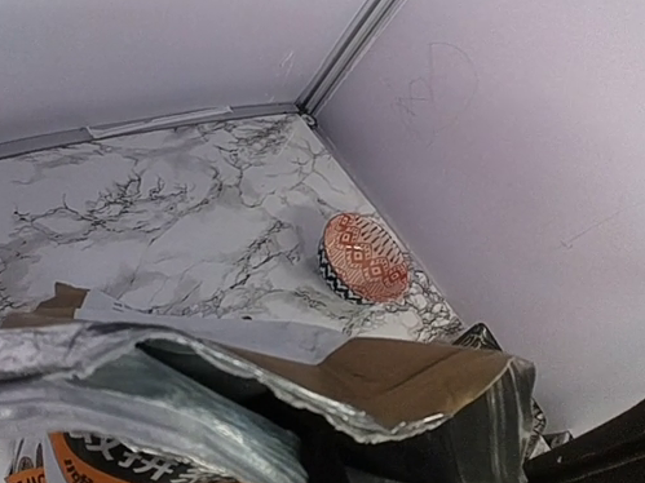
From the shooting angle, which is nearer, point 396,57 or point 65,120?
point 65,120

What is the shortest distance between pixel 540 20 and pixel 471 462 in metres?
0.59

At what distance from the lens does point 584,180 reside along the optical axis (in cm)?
51.1

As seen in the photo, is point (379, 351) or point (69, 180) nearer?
point (379, 351)

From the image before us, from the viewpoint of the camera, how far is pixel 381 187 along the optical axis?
0.72m

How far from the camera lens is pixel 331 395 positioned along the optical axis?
0.258 feet

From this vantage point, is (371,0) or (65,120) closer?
(65,120)

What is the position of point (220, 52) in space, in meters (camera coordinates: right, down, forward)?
(-0.131, -0.245, 0.519)

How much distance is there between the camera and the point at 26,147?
15.30 inches

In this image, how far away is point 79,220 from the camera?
15.12 inches

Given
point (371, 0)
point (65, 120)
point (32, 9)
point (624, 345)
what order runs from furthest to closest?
point (371, 0)
point (624, 345)
point (65, 120)
point (32, 9)

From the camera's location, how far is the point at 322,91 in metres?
0.72

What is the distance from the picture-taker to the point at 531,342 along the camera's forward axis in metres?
0.62

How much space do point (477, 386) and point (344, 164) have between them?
2.195 ft

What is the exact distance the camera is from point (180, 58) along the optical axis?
481 mm

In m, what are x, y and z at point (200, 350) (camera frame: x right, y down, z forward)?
(-0.024, 0.022, 0.082)

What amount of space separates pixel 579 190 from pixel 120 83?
600 millimetres

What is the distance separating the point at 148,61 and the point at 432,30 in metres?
0.41

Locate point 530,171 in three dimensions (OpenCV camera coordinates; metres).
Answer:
(0.291, -0.096, 0.558)

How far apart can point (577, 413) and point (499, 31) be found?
0.60 meters

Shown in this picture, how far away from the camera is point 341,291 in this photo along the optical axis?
1.548 feet

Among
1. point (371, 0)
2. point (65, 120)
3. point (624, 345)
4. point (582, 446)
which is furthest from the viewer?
point (371, 0)

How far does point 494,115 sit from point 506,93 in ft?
0.12
